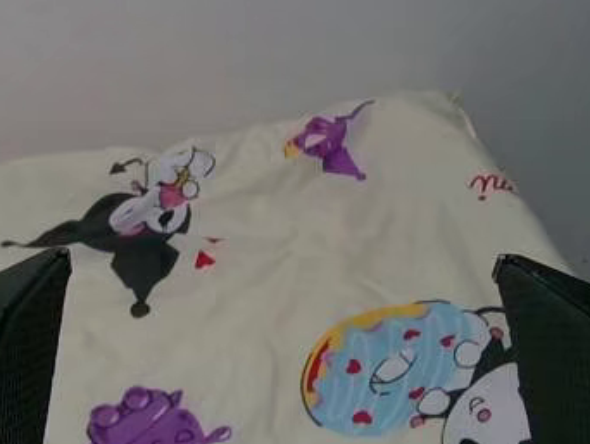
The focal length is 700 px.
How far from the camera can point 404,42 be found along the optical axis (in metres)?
0.913

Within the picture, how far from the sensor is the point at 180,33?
873 millimetres

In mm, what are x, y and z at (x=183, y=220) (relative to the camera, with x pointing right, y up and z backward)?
(-120, 2, -750)

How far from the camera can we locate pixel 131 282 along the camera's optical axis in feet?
2.242

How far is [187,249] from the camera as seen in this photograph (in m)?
0.718

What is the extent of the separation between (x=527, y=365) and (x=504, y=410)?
1.437 ft

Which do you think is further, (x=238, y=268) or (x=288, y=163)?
(x=288, y=163)

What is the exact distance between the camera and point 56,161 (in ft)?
2.815

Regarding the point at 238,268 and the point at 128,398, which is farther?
the point at 238,268

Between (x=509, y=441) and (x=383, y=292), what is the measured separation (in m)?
0.174

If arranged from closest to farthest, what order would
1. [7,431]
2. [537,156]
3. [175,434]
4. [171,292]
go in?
[7,431]
[175,434]
[171,292]
[537,156]

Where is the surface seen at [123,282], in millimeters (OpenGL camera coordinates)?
(-169, -60, -684)

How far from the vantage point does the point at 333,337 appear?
23.66 inches

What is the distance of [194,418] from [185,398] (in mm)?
22

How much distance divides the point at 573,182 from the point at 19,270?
104.8 cm

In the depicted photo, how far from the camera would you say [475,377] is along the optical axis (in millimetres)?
543

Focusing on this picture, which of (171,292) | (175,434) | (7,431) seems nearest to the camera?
(7,431)

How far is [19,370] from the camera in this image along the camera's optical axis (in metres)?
0.086

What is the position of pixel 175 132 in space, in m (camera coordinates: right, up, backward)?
(-0.163, 0.122, -0.945)

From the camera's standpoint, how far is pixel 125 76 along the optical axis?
35.27 inches

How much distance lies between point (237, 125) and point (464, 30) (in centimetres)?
31.6

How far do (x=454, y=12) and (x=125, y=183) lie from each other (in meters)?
0.463

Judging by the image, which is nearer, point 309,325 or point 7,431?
point 7,431
